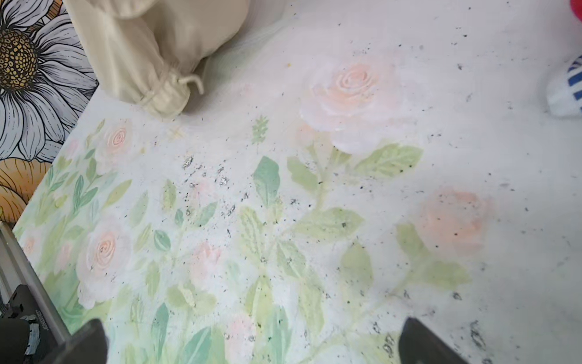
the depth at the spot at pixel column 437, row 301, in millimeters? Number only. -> 218
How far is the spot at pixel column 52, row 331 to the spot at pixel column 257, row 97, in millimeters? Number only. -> 383
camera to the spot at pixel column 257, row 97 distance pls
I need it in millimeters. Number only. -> 354
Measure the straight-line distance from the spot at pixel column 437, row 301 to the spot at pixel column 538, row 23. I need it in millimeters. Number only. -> 218
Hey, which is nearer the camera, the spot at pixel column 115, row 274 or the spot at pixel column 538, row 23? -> spot at pixel column 538, row 23
